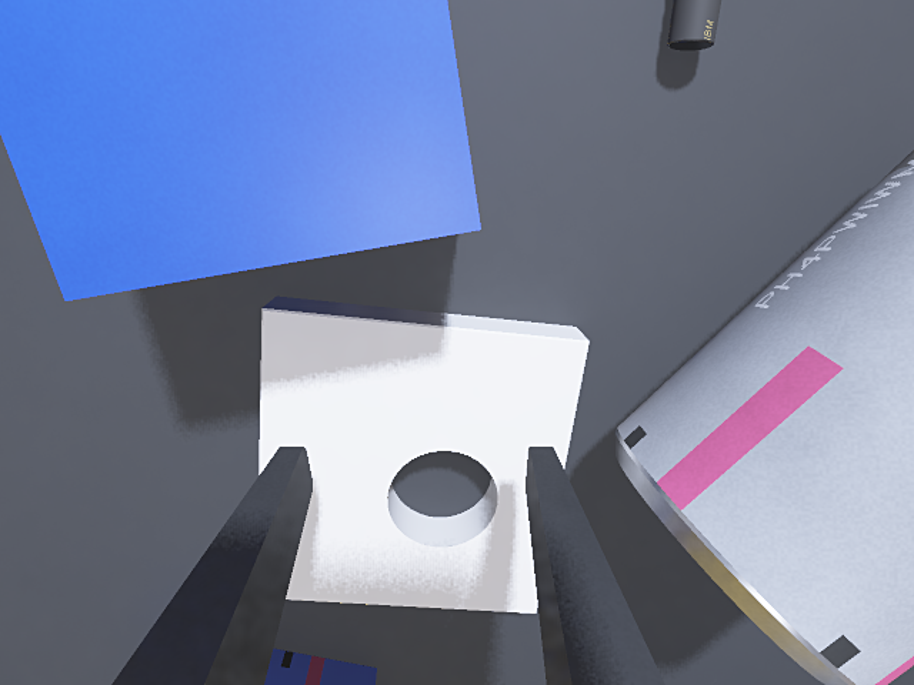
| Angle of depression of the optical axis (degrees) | 73 |
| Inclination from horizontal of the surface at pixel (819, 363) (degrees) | 64 |
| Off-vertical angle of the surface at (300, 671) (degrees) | 0 |
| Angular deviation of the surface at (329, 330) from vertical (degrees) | 90 |
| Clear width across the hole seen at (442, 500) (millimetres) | 31 |
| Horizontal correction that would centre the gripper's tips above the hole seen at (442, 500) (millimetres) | 24 |
